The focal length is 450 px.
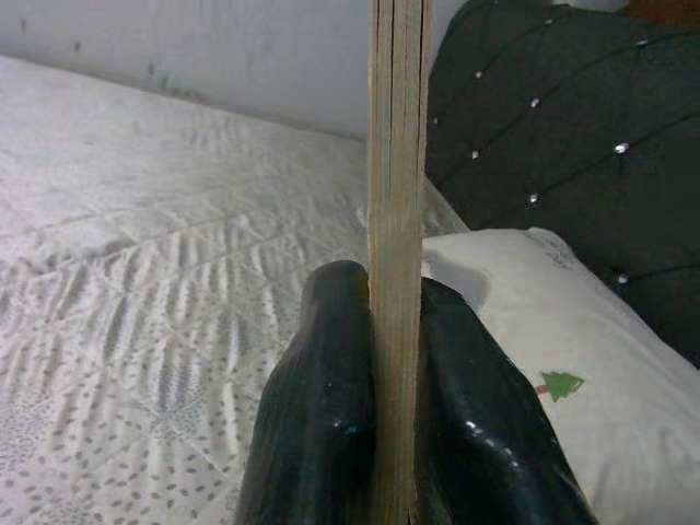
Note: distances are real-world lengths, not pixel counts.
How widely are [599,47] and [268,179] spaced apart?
0.776 m

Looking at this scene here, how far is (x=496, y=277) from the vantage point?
0.729 metres

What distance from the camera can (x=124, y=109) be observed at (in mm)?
1134

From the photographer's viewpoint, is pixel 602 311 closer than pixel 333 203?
Yes

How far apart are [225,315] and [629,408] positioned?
54.4cm

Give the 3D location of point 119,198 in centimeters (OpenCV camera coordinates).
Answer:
(-43.2, -11.5, 81.1)

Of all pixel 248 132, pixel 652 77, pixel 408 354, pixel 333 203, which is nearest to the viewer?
pixel 408 354

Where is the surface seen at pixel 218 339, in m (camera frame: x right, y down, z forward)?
(-0.188, 0.108, 0.610)

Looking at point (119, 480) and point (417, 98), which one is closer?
point (417, 98)

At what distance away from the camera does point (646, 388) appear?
557 mm

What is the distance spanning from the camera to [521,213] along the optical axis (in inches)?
40.97

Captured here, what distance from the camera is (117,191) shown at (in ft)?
2.709

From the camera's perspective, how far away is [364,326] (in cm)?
7.0

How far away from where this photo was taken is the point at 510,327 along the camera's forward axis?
0.645 m

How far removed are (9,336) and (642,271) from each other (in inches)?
37.41

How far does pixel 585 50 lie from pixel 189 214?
89.3cm

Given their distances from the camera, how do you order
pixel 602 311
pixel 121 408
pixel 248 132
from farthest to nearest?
1. pixel 248 132
2. pixel 602 311
3. pixel 121 408

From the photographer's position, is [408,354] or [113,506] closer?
[408,354]

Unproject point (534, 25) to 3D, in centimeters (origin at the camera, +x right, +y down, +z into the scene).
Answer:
(44.4, -58.4, 109.4)

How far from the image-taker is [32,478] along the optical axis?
0.408m

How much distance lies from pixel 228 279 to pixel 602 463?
569mm

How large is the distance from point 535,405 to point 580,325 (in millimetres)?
645

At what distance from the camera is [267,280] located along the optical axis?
2.465 feet
